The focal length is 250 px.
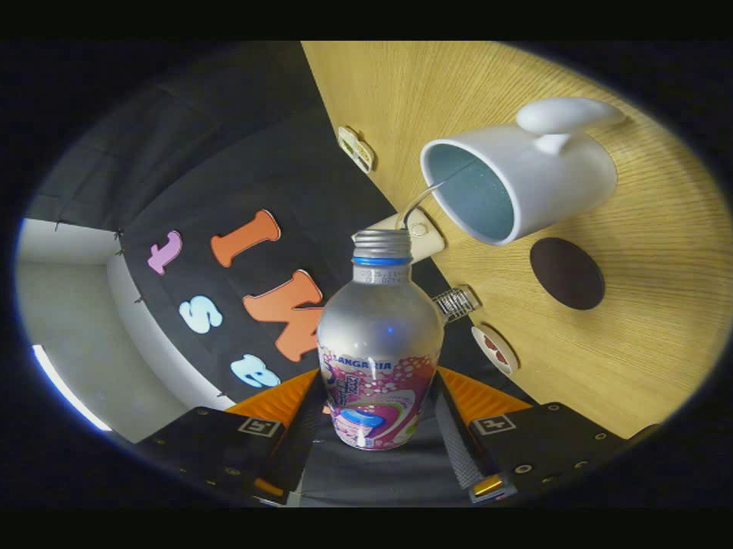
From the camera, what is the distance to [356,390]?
10.3cm

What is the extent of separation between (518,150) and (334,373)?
13.3 cm

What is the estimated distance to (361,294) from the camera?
10.7cm

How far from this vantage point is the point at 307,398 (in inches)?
4.05

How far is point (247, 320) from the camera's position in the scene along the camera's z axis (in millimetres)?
730

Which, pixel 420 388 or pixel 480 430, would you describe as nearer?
pixel 480 430

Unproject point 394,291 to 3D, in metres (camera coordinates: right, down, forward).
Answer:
(0.012, 0.008, 0.106)

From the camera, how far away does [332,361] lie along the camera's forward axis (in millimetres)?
105

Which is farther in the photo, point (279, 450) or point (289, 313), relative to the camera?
point (289, 313)

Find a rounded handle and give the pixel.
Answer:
[566,116]

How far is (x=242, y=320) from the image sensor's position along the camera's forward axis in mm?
728

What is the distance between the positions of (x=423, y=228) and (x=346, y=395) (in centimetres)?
33.2

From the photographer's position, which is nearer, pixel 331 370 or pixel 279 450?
pixel 279 450

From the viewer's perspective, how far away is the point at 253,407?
88 mm

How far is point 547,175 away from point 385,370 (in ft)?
0.37

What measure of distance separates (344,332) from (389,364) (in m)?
0.03

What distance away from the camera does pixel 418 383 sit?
0.11 m

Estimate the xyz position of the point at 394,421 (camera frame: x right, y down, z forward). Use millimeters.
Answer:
(14, 87, 108)
